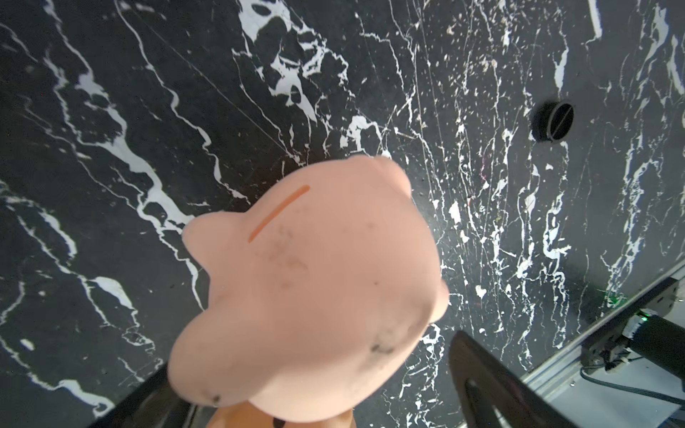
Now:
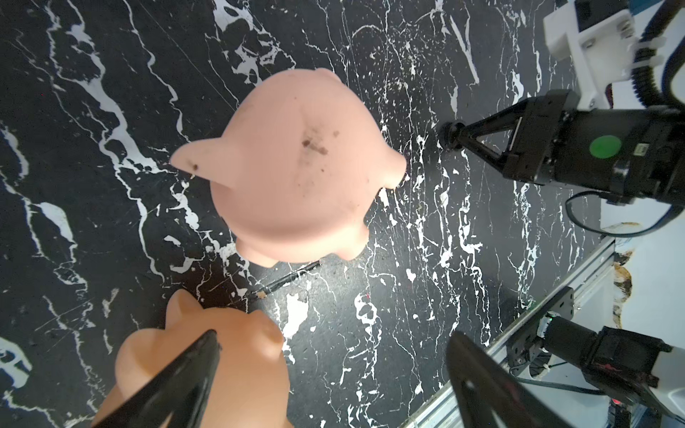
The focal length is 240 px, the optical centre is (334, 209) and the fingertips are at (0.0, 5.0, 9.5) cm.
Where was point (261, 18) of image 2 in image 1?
[301, 10]
